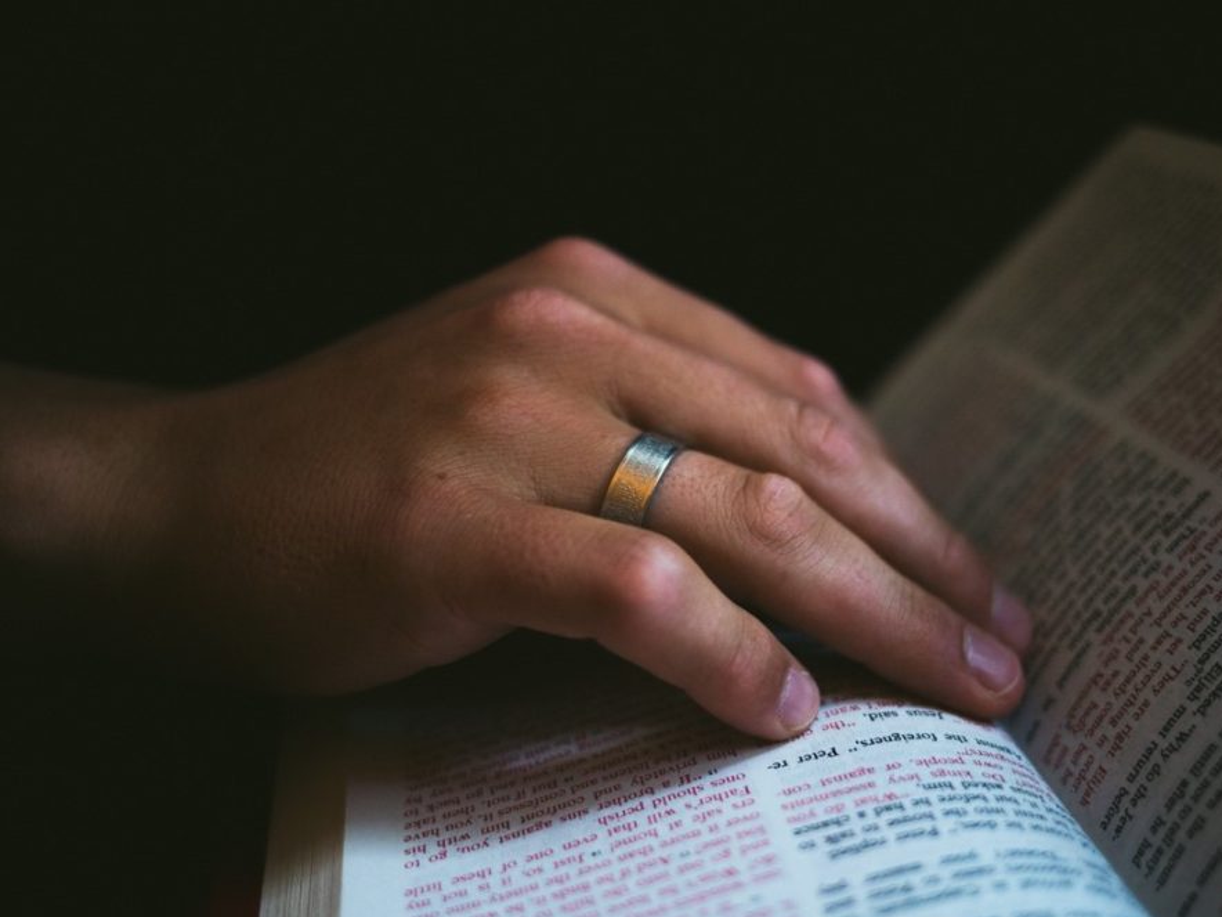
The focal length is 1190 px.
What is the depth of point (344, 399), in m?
0.26
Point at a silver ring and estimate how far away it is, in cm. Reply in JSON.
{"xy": [637, 479], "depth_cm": 23.9}
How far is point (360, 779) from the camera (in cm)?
23.6
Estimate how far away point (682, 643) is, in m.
0.22
